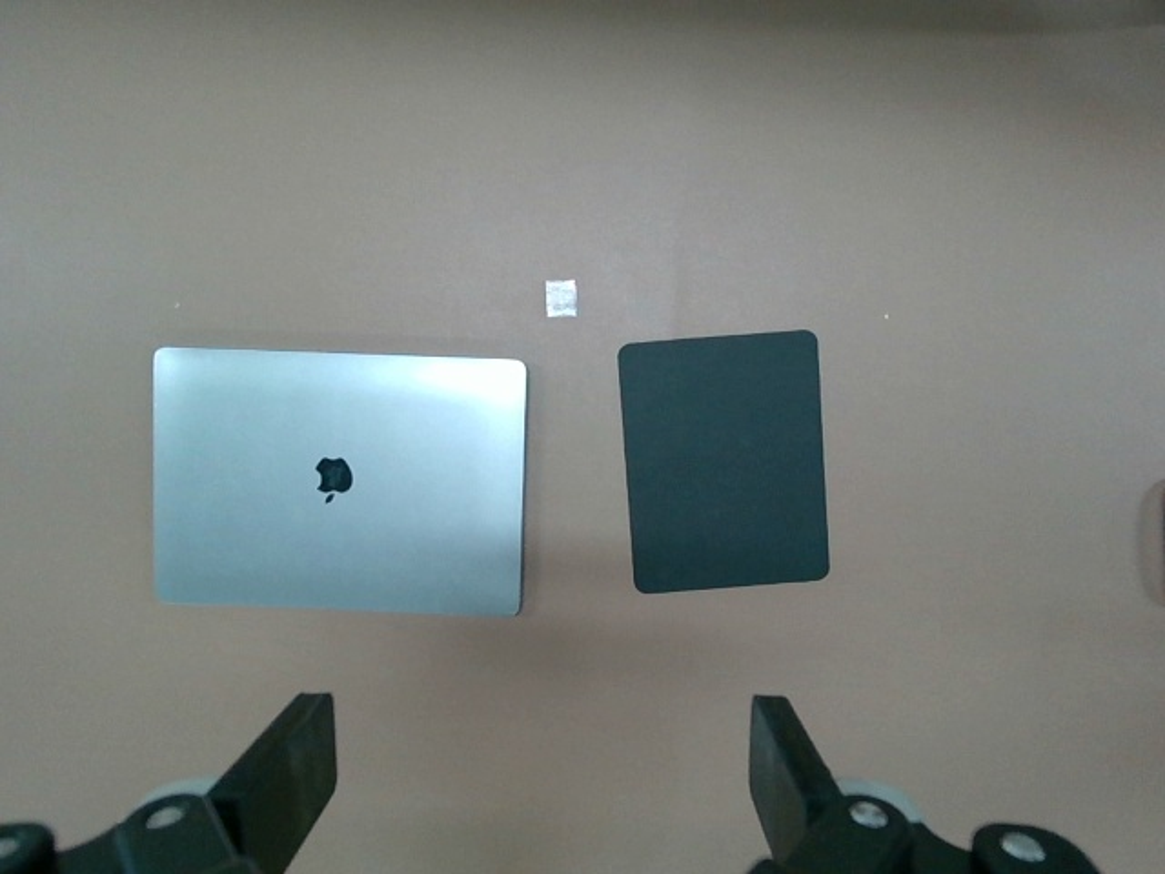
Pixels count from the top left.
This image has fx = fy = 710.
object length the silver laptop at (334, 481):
0.30 metres.
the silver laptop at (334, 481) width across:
0.21 metres.
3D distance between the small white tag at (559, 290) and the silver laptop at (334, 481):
0.24 metres.
